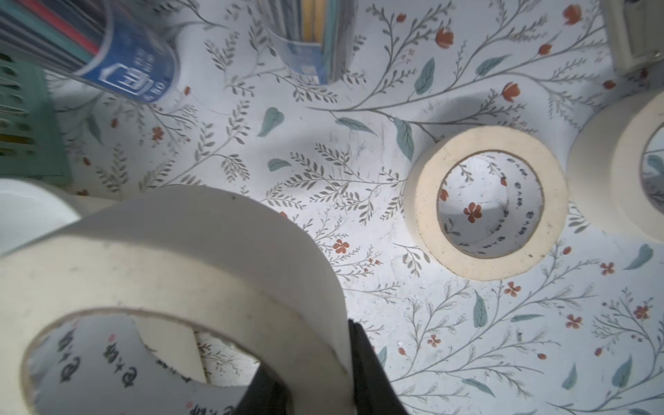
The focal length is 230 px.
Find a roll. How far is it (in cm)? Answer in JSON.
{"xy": [492, 167], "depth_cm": 21.5}
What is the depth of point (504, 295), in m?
0.224
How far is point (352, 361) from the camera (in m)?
0.074
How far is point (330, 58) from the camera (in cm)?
17.4
